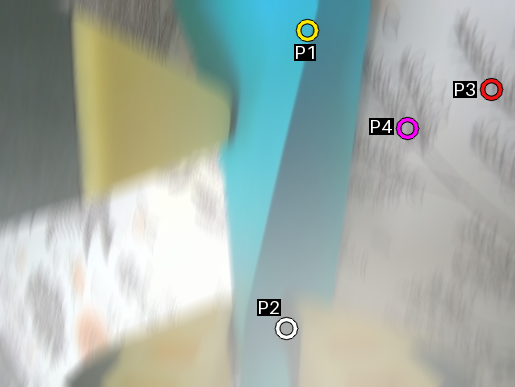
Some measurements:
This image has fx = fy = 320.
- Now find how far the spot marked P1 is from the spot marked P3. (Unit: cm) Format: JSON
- {"result_cm": 4.0}
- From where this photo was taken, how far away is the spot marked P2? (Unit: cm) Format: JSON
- {"result_cm": 8.3}
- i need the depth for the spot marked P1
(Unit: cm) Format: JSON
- {"result_cm": 7.1}
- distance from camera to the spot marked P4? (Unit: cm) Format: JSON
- {"result_cm": 7.1}
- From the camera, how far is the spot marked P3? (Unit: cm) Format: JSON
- {"result_cm": 6.2}
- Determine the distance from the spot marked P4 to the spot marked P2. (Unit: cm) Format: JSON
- {"result_cm": 5.9}
